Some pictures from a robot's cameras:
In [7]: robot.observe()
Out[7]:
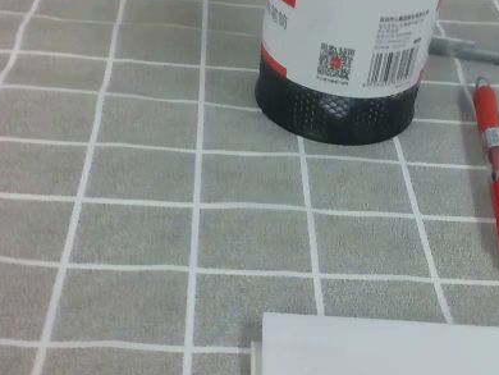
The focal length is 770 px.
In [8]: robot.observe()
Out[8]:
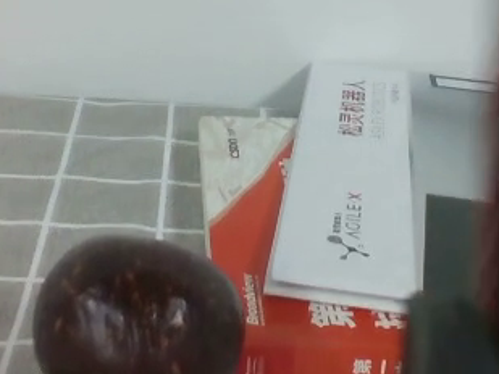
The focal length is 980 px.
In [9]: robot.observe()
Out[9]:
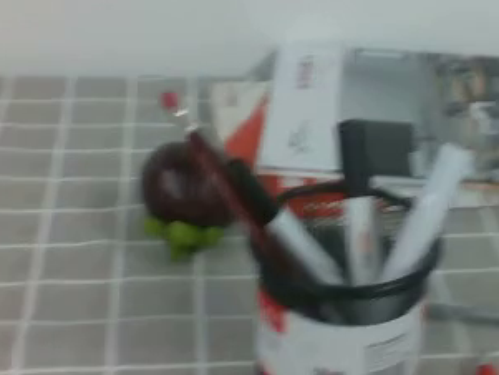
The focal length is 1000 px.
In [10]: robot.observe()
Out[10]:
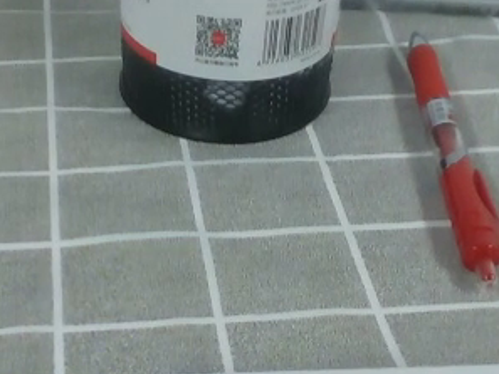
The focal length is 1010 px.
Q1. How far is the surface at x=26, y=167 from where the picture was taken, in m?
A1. Roughly 0.359 m

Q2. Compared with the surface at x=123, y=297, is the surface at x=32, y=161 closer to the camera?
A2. No

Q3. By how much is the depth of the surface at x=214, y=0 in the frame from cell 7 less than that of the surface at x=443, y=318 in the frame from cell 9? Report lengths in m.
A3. 0.080 m

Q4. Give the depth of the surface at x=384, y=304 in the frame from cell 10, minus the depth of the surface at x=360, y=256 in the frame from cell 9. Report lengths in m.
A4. -0.152 m

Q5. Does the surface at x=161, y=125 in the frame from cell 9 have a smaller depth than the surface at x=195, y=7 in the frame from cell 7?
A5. No

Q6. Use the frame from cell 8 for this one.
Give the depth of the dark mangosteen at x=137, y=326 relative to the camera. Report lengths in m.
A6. Roughly 0.301 m

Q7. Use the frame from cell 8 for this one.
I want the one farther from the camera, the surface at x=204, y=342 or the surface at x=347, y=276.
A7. The surface at x=347, y=276

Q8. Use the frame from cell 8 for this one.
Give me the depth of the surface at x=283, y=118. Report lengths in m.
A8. Roughly 0.495 m

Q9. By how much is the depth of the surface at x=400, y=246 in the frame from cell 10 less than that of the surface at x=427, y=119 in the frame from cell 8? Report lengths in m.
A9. 0.151 m

